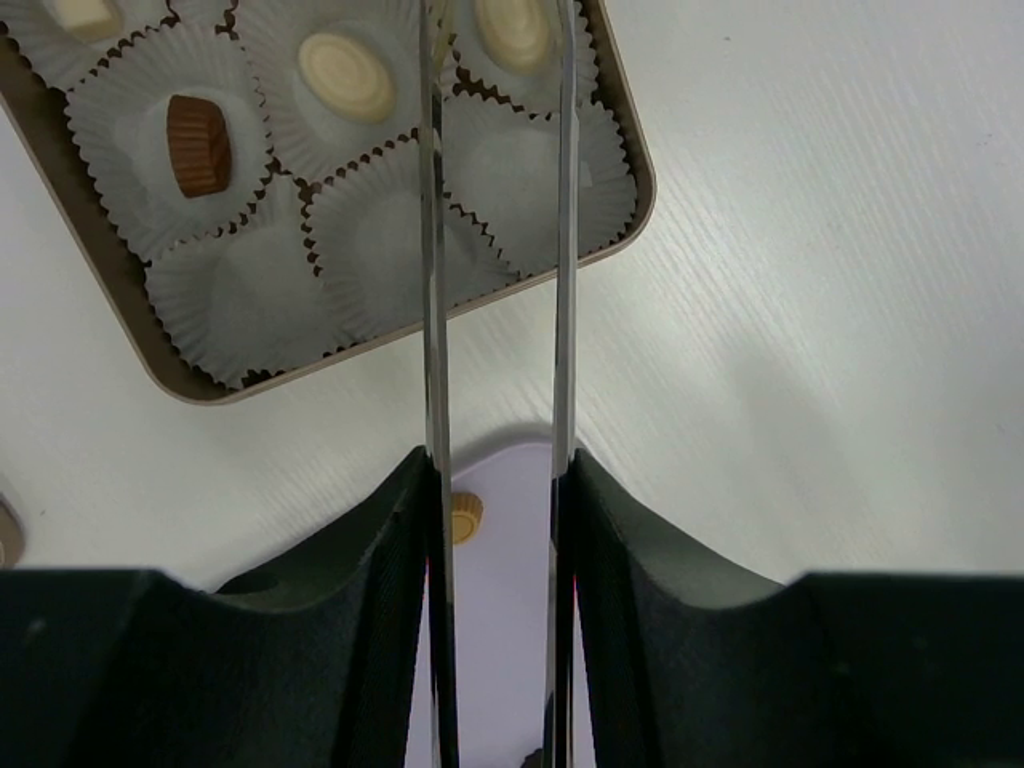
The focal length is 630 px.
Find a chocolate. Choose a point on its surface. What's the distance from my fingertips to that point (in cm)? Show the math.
Where the fingertips would meet: at (499, 464), depth ≈ 14.9 cm
Chocolate: at (197, 128), depth ≈ 22.1 cm
Forward = object depth - fingertip depth = 22.1 - 14.9 = 7.2 cm
Right of the fingertips ≈ -10.9 cm
Down from the fingertips ≈ -11.0 cm
Straight-line distance = sqrt(forward^2 + right^2 + down^2) = sqrt(7.2^2 + (-10.9)^2 + (-11.0)^2) = 17.1 cm
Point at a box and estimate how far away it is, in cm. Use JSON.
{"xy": [34, 104], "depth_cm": 20.2}
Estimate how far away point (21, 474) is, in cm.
27.1
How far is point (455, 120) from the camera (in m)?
0.239
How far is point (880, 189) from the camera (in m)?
0.267
